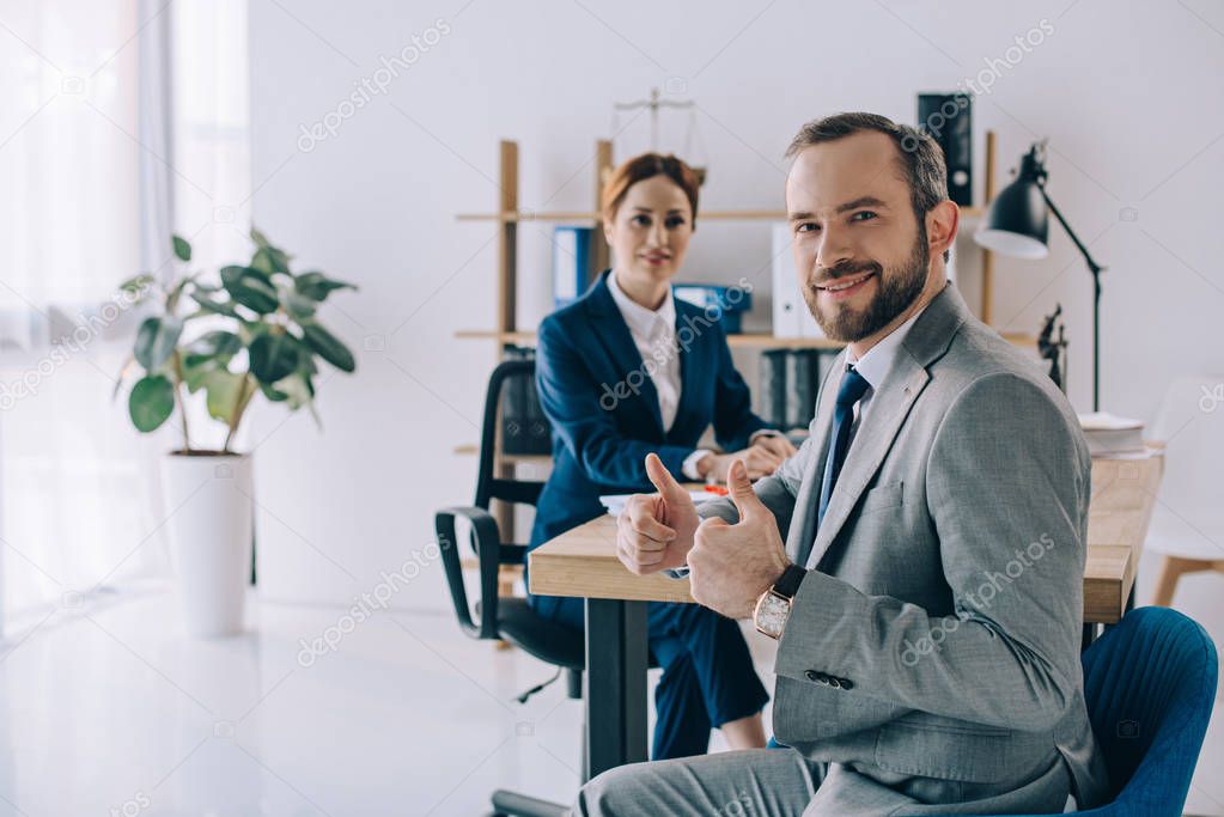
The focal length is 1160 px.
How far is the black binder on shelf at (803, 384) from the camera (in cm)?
380.3
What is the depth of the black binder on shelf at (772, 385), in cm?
385.4
